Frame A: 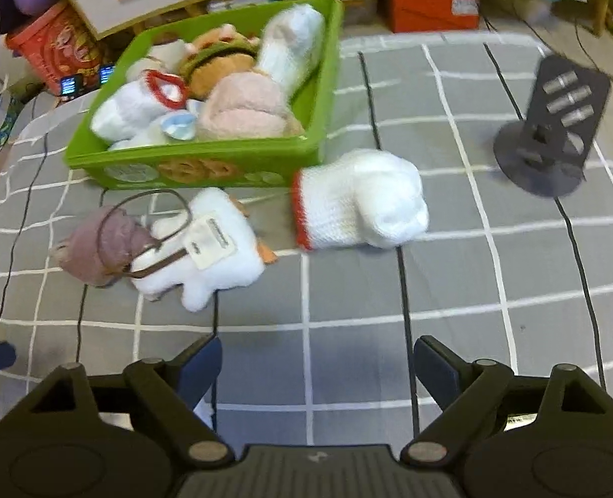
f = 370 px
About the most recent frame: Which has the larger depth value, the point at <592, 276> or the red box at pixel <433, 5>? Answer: the red box at pixel <433, 5>
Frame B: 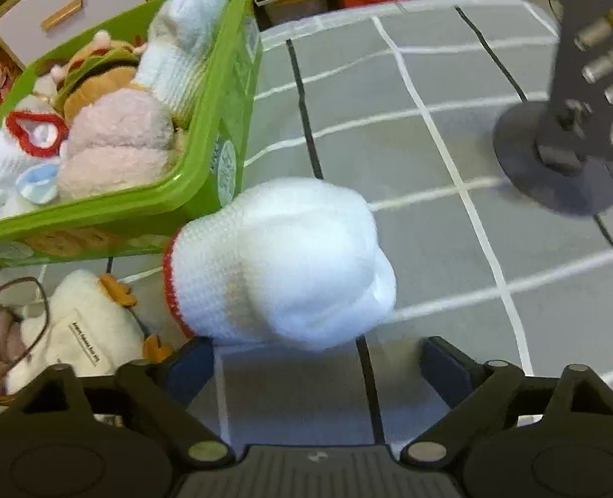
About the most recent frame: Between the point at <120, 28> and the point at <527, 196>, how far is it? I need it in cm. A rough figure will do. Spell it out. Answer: thirty-three centimetres
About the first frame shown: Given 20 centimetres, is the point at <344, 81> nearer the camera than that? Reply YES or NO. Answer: NO
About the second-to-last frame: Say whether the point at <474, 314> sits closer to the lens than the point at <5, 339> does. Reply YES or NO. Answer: YES
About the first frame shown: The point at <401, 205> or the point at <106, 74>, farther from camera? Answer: the point at <106, 74>
